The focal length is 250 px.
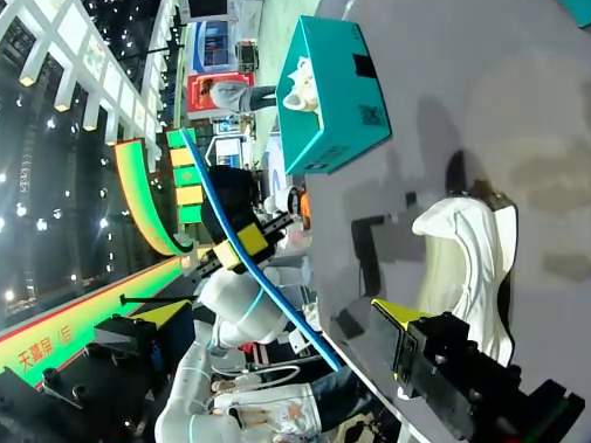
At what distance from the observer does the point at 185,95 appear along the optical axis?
7347 millimetres

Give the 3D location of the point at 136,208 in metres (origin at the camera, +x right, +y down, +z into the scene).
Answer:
(-5.105, -0.400, 6.799)

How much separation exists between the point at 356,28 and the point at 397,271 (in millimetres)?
542

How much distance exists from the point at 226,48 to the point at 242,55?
118.5 centimetres

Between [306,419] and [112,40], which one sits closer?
[306,419]

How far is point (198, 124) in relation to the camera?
767.4 centimetres

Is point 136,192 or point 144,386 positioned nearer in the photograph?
point 144,386

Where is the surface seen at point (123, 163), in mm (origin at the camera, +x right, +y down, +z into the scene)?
(-5336, -1823, 6228)

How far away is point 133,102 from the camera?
21.376 ft

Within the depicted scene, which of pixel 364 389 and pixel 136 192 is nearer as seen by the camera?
pixel 364 389

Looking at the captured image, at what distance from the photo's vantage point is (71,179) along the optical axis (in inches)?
175.30

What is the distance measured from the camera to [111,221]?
20.340ft

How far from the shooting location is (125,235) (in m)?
6.892

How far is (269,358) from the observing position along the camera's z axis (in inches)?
79.62

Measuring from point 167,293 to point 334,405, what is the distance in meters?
7.661

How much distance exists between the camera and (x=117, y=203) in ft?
21.189

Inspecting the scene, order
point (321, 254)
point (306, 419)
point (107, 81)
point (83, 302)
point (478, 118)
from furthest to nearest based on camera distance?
1. point (107, 81)
2. point (83, 302)
3. point (306, 419)
4. point (321, 254)
5. point (478, 118)

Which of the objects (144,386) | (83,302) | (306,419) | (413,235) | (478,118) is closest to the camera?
(144,386)

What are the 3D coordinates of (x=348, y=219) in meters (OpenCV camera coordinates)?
(0.146, -0.006, 0.677)

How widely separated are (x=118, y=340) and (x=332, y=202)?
750 mm

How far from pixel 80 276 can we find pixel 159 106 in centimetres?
651.0

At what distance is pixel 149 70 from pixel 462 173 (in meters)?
9.964

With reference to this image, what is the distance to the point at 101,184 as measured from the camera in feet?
18.662
